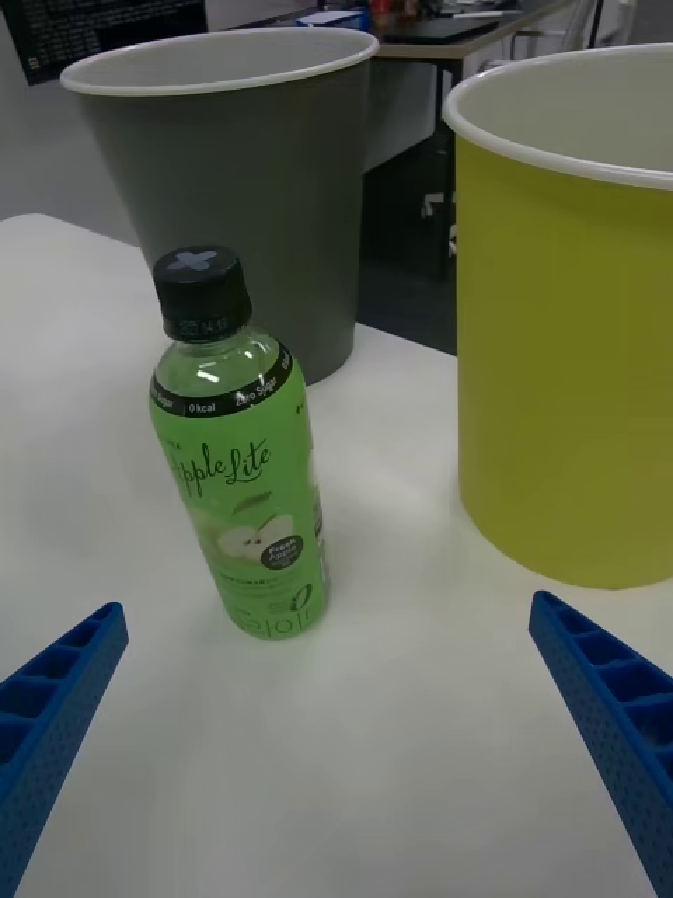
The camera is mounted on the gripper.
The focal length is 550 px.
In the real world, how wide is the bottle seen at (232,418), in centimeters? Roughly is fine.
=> 6
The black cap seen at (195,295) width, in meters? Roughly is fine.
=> 0.03
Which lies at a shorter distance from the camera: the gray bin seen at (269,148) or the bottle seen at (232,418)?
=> bottle
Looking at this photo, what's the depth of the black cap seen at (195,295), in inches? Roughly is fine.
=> 7
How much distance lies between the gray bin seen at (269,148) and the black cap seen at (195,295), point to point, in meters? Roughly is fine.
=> 0.19
